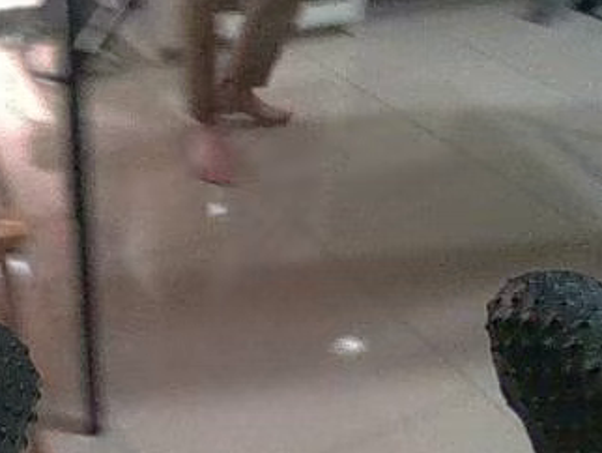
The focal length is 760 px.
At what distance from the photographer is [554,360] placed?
8.7 centimetres

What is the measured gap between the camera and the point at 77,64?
75.9 cm

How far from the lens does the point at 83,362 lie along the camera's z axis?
3.095ft

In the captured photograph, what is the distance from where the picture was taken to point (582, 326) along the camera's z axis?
8.5 cm

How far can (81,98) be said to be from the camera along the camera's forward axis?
787mm

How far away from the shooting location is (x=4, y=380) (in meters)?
0.08

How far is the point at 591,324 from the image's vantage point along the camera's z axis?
0.08 meters
